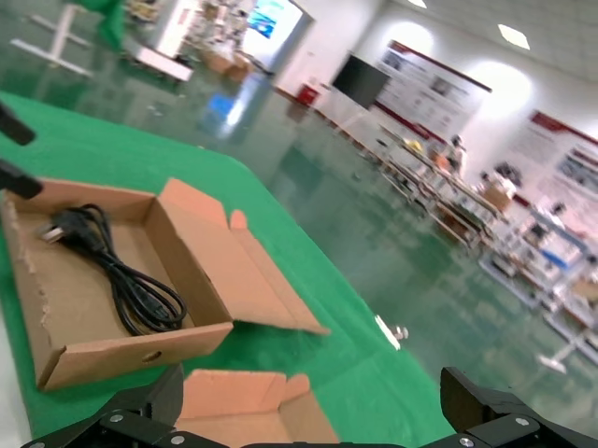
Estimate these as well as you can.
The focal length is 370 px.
(1) Out of the point at (x=78, y=207) and the point at (x=265, y=381), which one is the farther away?
Solution: The point at (x=78, y=207)
(2) How far off is the point at (x=562, y=363) from the point at (x=109, y=276) in inches? No need to be exact.
Solution: 144 inches
(3) Depth difference? the point at (x=562, y=363) vs. the point at (x=109, y=276). (Unit: inches) No need to be exact.
Solution: 100 inches
(4) Say the depth of the point at (x=356, y=19). (Unit: inches) No need to be exact.
Solution: 244 inches
(5) Report the depth value at the point at (x=406, y=32). (Unit: inches) No need to be exact.
Solution: 236 inches
(6) What's the depth to the point at (x=138, y=332) in inches? No need to be exact.
Solution: 15 inches
(7) Q: distance between the point at (x=406, y=32) and the point at (x=138, y=332) in inches? No need to be exact.
Solution: 267 inches
(8) Estimate, in the real 3D scene, the distance from the point at (x=78, y=207) to the point at (x=265, y=381). (Unit: inches) No need to be exact.
Solution: 13 inches
